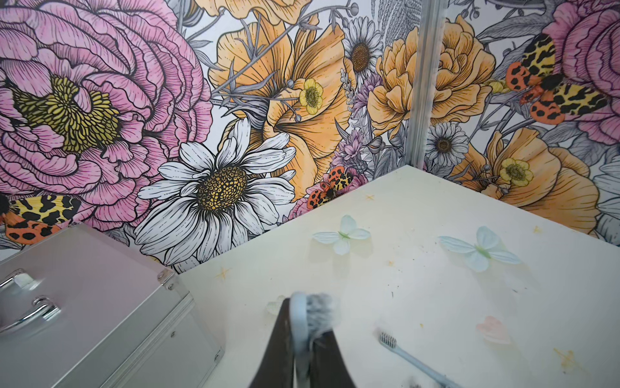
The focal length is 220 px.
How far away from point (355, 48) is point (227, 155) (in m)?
0.34

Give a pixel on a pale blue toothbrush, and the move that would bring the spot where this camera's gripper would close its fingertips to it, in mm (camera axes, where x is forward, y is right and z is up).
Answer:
[312,312], offset (-12, 3, 6)

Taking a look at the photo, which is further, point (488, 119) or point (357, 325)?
point (488, 119)

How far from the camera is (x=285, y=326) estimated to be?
0.245ft

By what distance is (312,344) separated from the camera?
0.233ft

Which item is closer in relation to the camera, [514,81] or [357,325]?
[357,325]

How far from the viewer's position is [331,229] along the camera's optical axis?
1.591 ft

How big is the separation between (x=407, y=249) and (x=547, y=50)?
0.42m

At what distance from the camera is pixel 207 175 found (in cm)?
40.9

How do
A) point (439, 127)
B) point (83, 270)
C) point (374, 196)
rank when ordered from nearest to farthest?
point (83, 270), point (374, 196), point (439, 127)

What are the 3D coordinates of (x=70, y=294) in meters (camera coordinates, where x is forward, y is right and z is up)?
(0.218, -0.233, -0.101)

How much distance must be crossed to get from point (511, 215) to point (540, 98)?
0.22 m

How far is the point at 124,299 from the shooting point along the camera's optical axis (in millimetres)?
205

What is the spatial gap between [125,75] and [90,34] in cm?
5.1

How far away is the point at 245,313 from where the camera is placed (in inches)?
13.81

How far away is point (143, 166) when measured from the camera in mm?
354

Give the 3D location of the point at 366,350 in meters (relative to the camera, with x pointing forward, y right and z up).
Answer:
(0.286, 0.084, -0.200)

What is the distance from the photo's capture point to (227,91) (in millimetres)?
375
